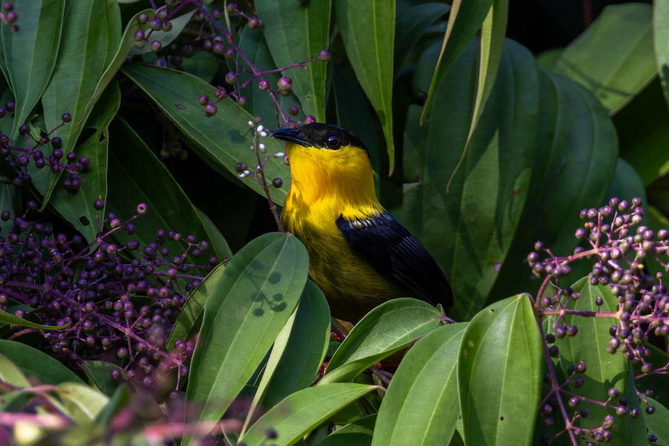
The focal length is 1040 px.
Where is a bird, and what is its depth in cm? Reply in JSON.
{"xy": [352, 227], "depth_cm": 38.1}
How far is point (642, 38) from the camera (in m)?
0.513
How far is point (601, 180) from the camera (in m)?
0.425
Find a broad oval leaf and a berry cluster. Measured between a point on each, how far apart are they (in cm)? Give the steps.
Broad oval leaf: pixel (245, 318), depth ≈ 28.8 cm
Berry cluster: pixel (102, 292), depth ≈ 30.4 cm
Offset in the image plane ≈ 4.3 cm
Depth offset = 30.4 - 28.8 = 1.6 cm
Distance = √(offset in the image plane² + depth offset²) = √(4.3² + 1.6²) = 4.6 cm
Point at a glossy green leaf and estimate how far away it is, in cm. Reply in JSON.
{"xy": [485, 167], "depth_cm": 41.8}
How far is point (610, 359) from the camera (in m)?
0.295
